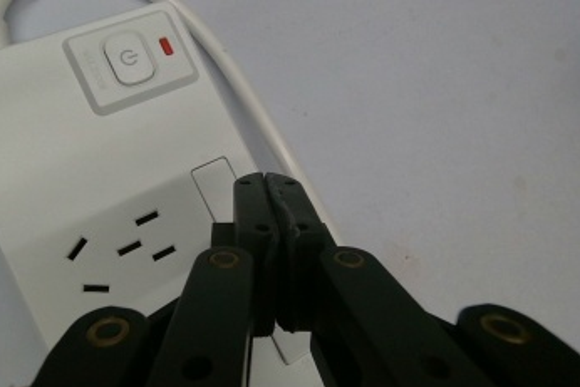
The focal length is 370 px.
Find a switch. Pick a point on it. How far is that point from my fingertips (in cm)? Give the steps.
Where the fingertips would meet: pixel (272, 207), depth ≈ 11.2 cm
Switch: pixel (126, 61), depth ≈ 12.2 cm
Forward = object depth - fingertip depth = 12.2 - 11.2 = 1.0 cm
Right of the fingertips ≈ -4.8 cm
Down from the fingertips ≈ -4.9 cm
Total distance = sqrt(forward^2 + right^2 + down^2) = sqrt(1.0^2 + (-4.8)^2 + (-4.9)^2) = 6.9 cm
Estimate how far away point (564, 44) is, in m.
0.211
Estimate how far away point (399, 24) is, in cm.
18.3
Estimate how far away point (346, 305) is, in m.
0.062
